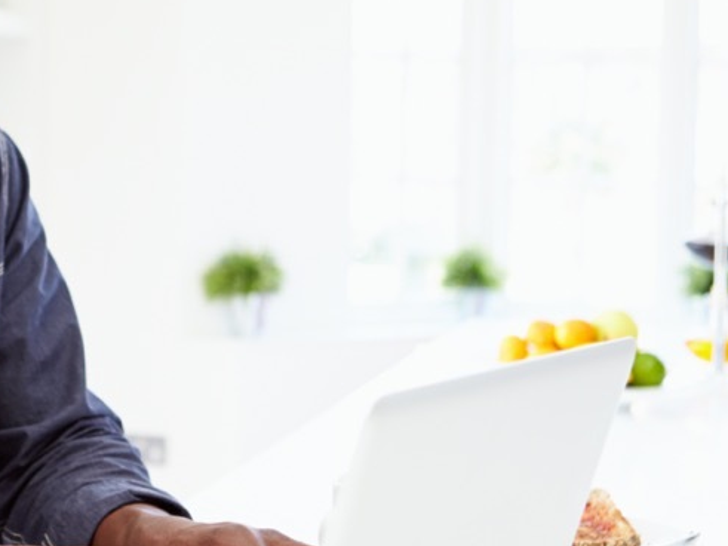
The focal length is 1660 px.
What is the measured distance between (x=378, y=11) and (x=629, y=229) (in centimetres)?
119

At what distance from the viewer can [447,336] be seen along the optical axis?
3.73 meters

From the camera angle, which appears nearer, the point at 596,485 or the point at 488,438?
the point at 488,438

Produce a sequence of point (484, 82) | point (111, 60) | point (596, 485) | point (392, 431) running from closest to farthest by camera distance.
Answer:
point (392, 431) < point (596, 485) < point (111, 60) < point (484, 82)

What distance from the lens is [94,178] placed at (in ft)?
17.0

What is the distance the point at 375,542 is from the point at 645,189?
528cm

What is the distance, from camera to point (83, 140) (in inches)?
204

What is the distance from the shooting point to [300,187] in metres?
5.51

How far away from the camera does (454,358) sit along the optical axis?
10.9 ft

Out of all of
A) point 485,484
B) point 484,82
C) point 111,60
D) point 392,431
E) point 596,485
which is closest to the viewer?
point 392,431

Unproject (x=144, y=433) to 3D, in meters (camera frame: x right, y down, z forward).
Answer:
(-0.69, 0.51, 5.21)

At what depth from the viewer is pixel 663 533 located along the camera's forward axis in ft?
5.33

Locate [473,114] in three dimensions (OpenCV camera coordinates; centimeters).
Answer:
(39, -57, 607)

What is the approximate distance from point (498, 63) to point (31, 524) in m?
4.68

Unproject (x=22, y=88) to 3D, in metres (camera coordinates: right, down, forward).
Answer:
(-1.05, -0.57, 5.07)

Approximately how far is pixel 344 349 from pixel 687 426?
2.88m

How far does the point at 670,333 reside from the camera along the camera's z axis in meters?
4.13

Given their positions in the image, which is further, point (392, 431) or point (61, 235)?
point (61, 235)

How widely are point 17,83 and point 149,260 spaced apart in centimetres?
69

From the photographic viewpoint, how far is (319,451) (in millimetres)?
2120

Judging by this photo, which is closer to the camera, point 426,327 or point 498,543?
point 498,543

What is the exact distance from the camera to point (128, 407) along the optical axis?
17.1ft

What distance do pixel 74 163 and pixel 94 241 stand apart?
252 mm
